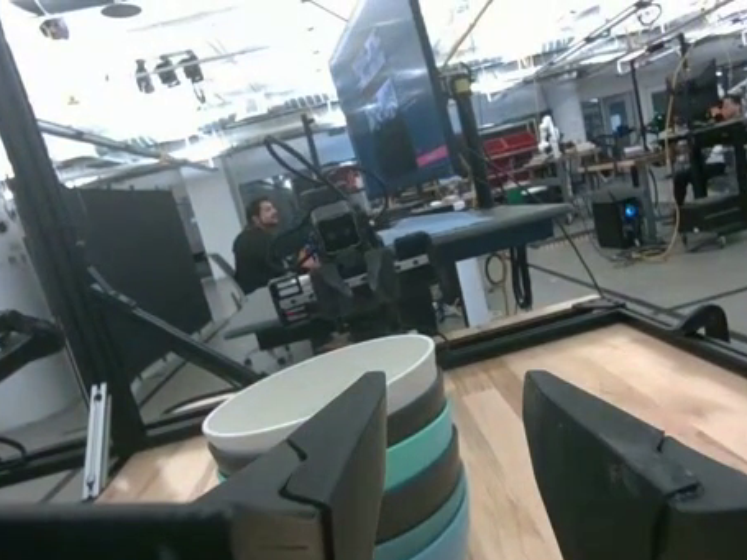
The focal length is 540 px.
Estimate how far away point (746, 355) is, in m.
0.561
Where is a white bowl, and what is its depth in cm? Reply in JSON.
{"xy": [268, 409], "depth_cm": 37.4}
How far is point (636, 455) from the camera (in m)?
0.068
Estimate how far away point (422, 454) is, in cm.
29.3
